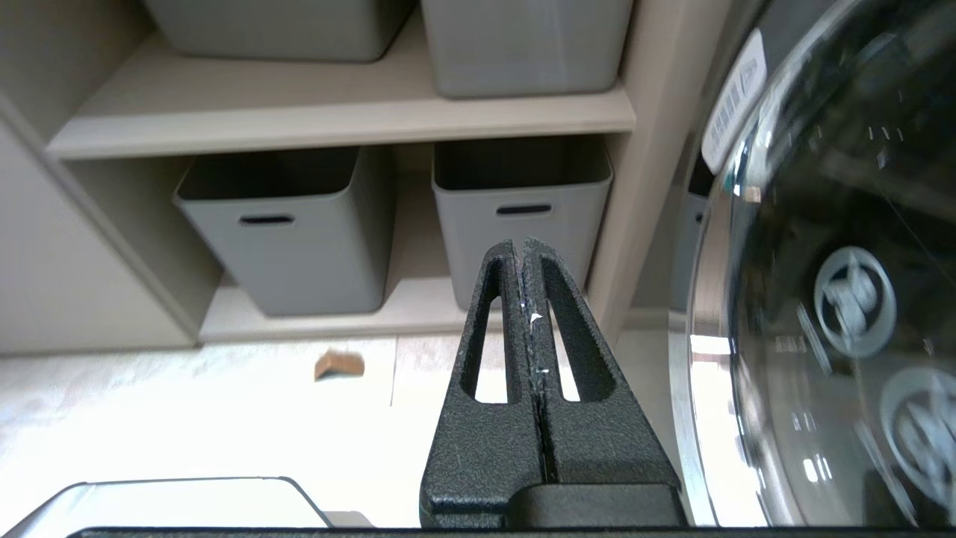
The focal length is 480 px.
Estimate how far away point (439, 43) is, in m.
0.56
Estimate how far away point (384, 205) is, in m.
0.91
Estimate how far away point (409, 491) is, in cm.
73.5
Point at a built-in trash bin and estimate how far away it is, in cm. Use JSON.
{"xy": [523, 176], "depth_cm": 97.0}
